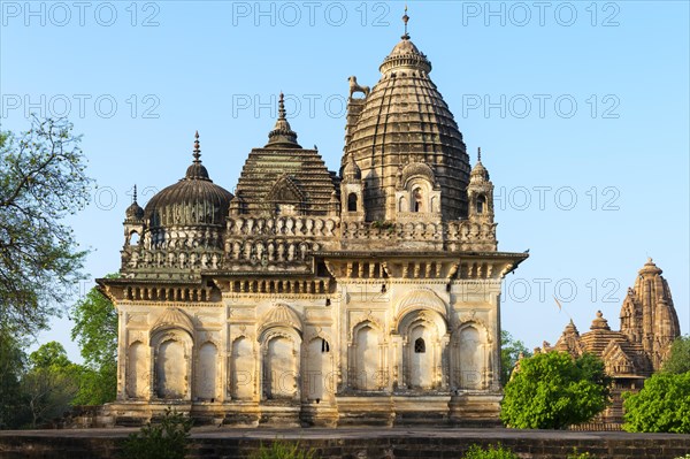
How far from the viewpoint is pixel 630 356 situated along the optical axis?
71.9 meters

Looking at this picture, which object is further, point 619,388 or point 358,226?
point 619,388

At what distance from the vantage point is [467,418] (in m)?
32.4

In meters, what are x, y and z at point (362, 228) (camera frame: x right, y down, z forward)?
(0.60, -0.04, 33.59)

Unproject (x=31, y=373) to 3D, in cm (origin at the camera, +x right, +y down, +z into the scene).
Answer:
(-1969, 903, 6247)

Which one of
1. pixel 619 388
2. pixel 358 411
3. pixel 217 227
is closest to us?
pixel 358 411

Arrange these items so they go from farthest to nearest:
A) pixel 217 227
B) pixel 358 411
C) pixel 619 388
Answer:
pixel 619 388
pixel 217 227
pixel 358 411

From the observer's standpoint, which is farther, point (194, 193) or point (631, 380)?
point (631, 380)

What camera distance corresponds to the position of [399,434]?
26250 mm

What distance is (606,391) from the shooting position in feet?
183

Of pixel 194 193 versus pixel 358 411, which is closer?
pixel 358 411

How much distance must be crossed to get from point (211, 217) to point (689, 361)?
41.0m

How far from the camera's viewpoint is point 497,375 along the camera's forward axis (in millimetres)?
33062

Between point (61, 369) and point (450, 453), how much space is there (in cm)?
4968

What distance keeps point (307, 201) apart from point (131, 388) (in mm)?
9081

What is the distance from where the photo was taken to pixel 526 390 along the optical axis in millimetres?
45312

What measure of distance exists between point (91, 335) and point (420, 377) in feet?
86.8

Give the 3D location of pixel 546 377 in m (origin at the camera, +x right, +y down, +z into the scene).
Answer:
(9.24, 6.79, 45.50)

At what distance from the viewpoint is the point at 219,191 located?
4038 centimetres

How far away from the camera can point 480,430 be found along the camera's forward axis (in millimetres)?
30156

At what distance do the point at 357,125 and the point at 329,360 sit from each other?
9.35 m

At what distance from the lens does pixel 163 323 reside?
1361 inches

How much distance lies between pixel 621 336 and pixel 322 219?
1856 inches
